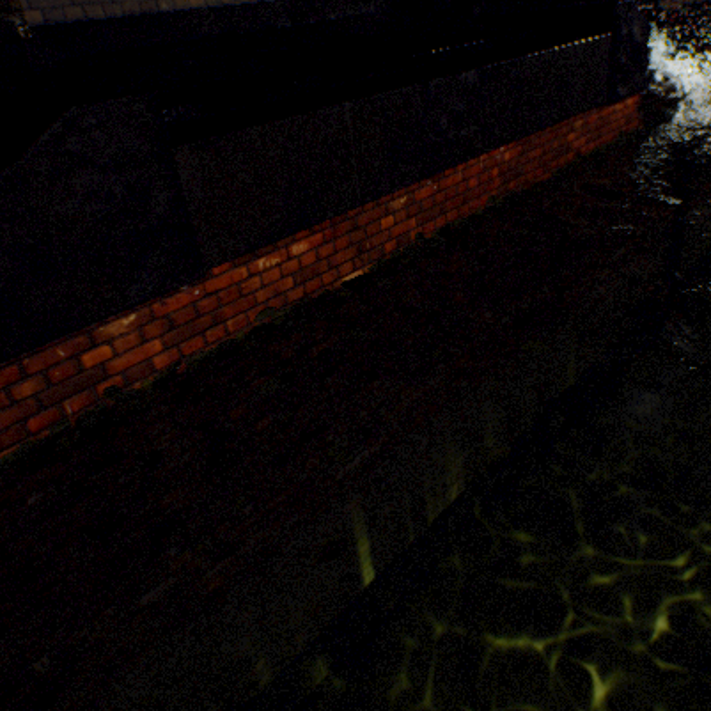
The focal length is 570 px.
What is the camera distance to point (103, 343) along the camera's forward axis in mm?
3010

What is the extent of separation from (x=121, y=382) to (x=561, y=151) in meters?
4.80

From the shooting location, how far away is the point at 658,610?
5.77 meters

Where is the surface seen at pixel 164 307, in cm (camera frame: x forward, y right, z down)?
(318, -107, -29)

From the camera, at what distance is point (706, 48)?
764cm

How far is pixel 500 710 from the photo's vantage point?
513cm

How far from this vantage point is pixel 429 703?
5.11 metres

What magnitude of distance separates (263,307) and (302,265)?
0.40m

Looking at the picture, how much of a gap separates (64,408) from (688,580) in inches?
241

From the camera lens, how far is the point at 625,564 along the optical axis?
20.2 ft

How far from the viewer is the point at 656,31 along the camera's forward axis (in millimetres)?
6181

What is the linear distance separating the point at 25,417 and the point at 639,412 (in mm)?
7306

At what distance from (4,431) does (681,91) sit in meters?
9.29

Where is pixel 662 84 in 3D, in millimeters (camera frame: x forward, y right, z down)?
(7382, 4199, -3747)

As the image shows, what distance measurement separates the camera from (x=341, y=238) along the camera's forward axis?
12.9ft

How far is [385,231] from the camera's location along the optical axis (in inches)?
166

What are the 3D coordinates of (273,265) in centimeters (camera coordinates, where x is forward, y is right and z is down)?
(361, -52, -60)
